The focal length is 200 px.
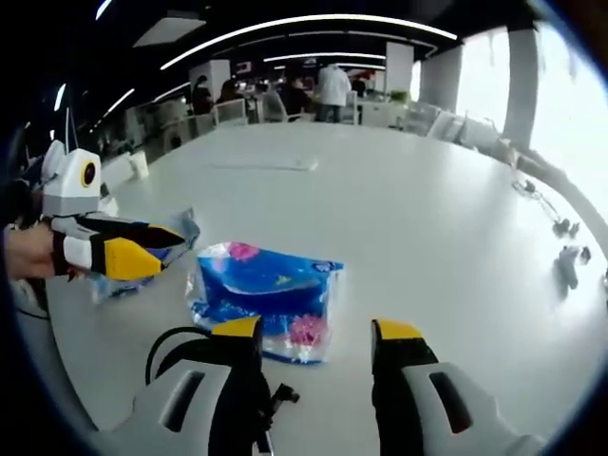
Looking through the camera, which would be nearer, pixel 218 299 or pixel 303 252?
pixel 218 299

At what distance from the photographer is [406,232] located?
9.99 inches

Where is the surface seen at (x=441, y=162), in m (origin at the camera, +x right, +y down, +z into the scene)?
(0.381, -0.204, 0.485)

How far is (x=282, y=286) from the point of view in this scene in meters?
0.159

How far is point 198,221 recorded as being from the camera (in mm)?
283

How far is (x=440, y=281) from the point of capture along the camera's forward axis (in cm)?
18.9

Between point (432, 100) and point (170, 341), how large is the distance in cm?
551.5

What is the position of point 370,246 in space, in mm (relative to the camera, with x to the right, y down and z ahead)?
(69, 18, 236)

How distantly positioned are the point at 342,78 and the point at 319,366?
2.813 metres

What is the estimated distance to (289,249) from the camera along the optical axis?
0.235 meters

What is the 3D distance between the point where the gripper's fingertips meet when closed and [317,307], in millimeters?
34

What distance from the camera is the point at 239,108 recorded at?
2.287 m

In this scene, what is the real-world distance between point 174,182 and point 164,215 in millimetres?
164

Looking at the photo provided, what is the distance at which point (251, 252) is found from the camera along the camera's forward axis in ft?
0.721

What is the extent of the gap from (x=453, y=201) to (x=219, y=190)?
455mm

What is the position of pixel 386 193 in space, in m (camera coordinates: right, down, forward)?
(0.129, -0.067, 0.333)

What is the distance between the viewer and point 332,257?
22.4 cm

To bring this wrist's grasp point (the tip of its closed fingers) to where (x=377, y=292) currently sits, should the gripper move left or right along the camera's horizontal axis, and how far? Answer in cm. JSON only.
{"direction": "right", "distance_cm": 5.3}

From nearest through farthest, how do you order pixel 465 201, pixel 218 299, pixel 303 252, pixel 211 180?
1. pixel 218 299
2. pixel 303 252
3. pixel 465 201
4. pixel 211 180

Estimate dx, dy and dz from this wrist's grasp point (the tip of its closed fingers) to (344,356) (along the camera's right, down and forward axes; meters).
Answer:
(0.014, 0.046, 0.012)

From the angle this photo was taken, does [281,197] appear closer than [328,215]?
No

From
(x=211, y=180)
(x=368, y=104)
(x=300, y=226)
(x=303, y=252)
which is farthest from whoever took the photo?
(x=368, y=104)

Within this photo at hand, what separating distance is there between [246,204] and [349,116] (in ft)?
9.017

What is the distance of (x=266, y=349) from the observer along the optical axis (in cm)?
14.2

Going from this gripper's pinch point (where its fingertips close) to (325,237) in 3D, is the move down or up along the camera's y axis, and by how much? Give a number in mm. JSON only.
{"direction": "up", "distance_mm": 49}

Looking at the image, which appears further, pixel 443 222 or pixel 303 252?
pixel 443 222

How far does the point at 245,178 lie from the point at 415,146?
1.877 ft
